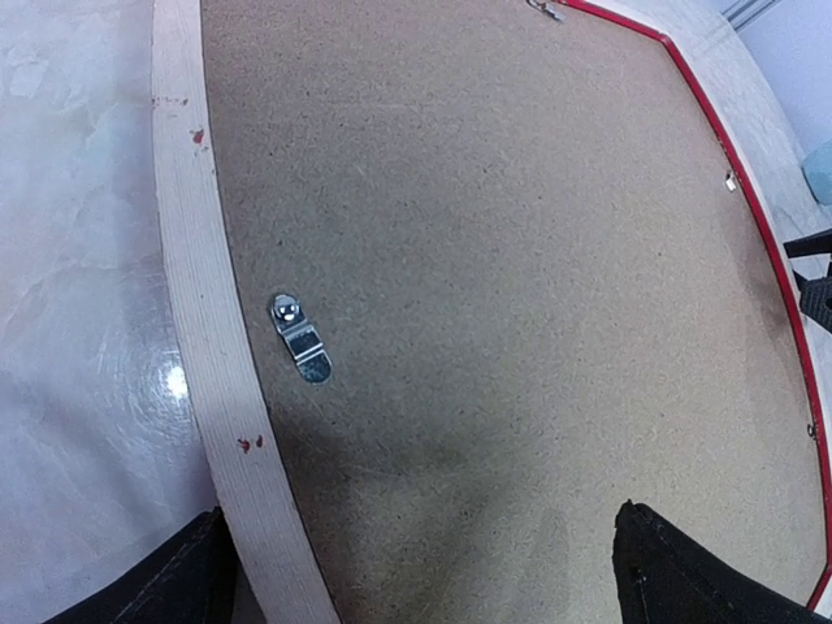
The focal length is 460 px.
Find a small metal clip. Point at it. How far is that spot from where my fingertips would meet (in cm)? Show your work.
Where the fingertips would meet: at (422, 540), depth ≈ 9.4 cm
Small metal clip: at (302, 338), depth ≈ 11.7 cm
Ahead = object depth - fingertip depth = 11.7 - 9.4 = 2.3 cm
Right of the fingertips ≈ -3.1 cm
Down from the fingertips ≈ -4.4 cm
Total distance = √(ahead² + right² + down²) = √(2.3² + (-3.1)² + (-4.4)²) = 5.9 cm
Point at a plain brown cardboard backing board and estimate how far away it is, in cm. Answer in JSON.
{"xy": [481, 187], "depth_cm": 15.6}
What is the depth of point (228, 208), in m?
0.118
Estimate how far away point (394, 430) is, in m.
0.120
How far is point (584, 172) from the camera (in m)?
0.182
